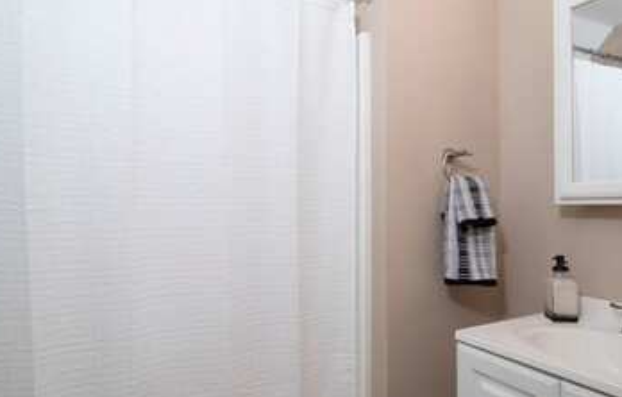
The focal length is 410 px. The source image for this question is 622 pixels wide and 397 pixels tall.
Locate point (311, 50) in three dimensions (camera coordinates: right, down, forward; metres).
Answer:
(0.01, -0.45, 1.25)

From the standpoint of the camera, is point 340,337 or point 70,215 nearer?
point 70,215

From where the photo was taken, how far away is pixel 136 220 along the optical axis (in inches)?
40.2

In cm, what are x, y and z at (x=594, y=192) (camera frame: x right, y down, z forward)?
(80, -2, 111)

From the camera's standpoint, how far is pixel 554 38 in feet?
3.98

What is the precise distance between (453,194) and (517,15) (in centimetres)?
68

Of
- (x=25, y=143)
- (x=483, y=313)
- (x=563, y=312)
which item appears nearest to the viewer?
(x=25, y=143)

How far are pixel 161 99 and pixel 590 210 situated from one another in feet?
4.10

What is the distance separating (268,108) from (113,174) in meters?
0.44

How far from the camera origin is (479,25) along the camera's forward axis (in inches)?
55.0

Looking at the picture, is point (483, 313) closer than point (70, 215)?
No

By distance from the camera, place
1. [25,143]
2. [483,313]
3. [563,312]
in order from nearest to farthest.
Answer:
[25,143] → [563,312] → [483,313]

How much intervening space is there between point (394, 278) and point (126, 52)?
37.5 inches

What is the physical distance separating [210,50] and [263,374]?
0.90 m

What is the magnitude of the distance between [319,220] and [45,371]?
2.49 ft

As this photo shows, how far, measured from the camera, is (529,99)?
1.33 m

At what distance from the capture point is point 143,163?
3.37 ft

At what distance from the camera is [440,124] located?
4.32 feet

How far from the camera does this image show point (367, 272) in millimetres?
1281

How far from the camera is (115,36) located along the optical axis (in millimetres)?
1009

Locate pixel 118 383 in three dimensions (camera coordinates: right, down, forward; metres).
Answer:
(-0.45, 0.44, 1.00)

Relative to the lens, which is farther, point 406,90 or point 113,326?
point 406,90

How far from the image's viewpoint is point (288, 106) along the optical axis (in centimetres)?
119
